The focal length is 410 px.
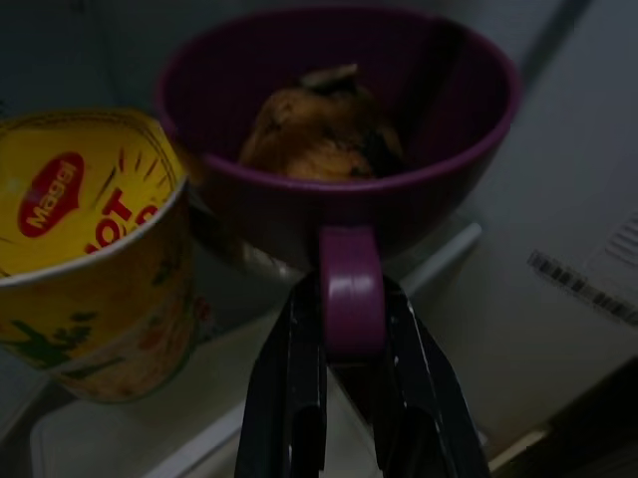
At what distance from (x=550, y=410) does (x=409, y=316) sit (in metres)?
0.331

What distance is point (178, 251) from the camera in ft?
0.471

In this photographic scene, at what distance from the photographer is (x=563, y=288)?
0.894 ft

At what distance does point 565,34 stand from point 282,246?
0.200m

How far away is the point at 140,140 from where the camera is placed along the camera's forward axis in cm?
15.9

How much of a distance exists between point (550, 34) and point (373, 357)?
0.218 meters

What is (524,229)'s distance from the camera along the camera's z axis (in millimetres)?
273

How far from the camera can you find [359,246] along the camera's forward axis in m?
0.083

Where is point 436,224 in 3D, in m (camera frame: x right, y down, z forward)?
(0.034, -0.004, 0.120)

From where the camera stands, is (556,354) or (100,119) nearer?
(100,119)

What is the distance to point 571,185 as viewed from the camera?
23.9 cm

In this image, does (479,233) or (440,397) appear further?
(479,233)

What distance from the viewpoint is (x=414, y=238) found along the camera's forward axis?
0.117 m

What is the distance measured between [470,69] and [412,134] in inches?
1.42

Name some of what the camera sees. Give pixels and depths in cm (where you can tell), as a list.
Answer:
- yellow noodle cup [91,250]
- purple cup [339,169]: 13.1 cm

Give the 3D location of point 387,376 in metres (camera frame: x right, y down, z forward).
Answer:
(0.012, 0.026, 0.076)

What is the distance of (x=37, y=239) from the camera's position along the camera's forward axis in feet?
0.501
